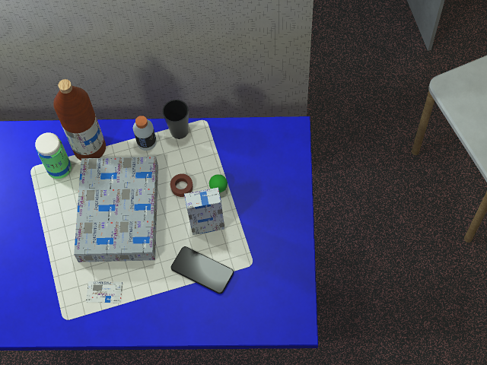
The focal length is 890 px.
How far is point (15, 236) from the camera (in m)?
2.276
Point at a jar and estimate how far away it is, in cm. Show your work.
Pixel: (53, 155)
Edges: (42, 161), (64, 150)
Apparent size = √((64 - 42)² + (161 - 150)²) = 25 px
Real size ≈ 6.2 cm
Distance from the camera = focal length × real size / apparent size = 890 × 6.2 / 25 = 220.7 cm
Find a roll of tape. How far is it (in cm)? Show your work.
Pixel: (181, 179)
Edges: (181, 173), (181, 196)
Apparent size = 196 - 173 = 23 px
Real size ≈ 6.2 cm
Distance from the camera = focal length × real size / apparent size = 890 × 6.2 / 23 = 239.9 cm
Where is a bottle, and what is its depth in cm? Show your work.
Pixel: (144, 133)
Edges: (135, 135), (153, 130)
Apparent size = √((153 - 135)² + (135 - 130)²) = 19 px
Real size ≈ 4.9 cm
Distance from the camera = focal length × real size / apparent size = 890 × 4.9 / 19 = 229.5 cm
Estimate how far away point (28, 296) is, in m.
2.203
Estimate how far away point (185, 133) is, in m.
2.366
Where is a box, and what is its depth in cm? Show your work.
Pixel: (205, 211)
Edges: (188, 214), (221, 208)
Apparent size = √((221 - 188)² + (214 - 208)²) = 34 px
Real size ≈ 8.2 cm
Distance from the camera = focal length × real size / apparent size = 890 × 8.2 / 34 = 214.6 cm
